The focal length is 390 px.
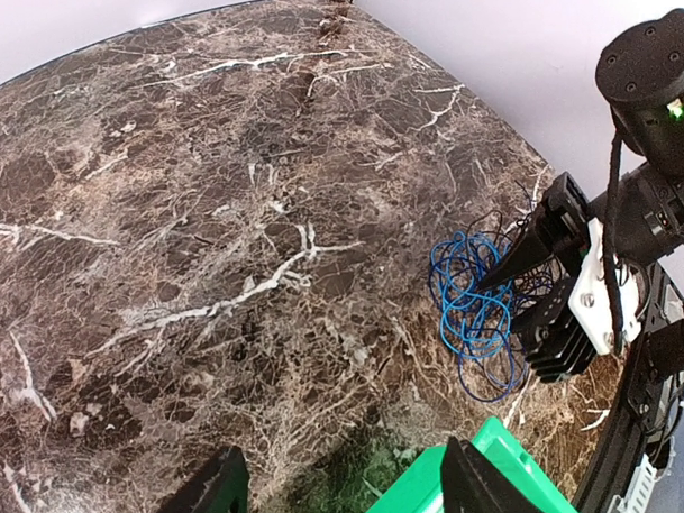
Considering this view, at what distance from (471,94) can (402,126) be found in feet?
0.600

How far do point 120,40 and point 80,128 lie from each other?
0.160 m

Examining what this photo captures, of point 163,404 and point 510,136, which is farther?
point 510,136

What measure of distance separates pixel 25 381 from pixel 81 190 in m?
0.158

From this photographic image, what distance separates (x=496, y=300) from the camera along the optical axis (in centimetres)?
32.9

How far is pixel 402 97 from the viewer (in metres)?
0.454

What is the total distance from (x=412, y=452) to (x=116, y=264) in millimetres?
253

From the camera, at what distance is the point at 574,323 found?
15.5 centimetres

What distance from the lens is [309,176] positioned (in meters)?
0.341

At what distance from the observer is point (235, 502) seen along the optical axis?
0.067 meters

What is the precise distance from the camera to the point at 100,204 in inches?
10.37

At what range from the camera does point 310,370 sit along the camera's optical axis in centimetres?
25.7

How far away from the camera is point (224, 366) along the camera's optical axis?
24.0cm

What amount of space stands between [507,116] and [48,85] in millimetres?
655

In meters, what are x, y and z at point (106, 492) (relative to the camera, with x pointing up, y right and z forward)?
(-0.144, -0.144, 0.174)

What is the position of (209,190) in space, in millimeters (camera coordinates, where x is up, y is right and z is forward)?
(55, -109, 302)

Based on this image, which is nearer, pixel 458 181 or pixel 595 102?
pixel 458 181

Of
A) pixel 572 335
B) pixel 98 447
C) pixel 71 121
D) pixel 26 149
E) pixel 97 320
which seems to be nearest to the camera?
pixel 572 335

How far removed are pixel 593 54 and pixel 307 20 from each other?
42.3 centimetres

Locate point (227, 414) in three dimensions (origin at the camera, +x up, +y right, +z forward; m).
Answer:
(-0.101, -0.073, 0.225)

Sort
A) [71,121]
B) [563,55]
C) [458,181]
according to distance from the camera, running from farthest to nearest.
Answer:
1. [563,55]
2. [458,181]
3. [71,121]

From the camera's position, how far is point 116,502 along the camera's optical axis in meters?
0.174

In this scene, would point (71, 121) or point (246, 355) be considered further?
point (71, 121)
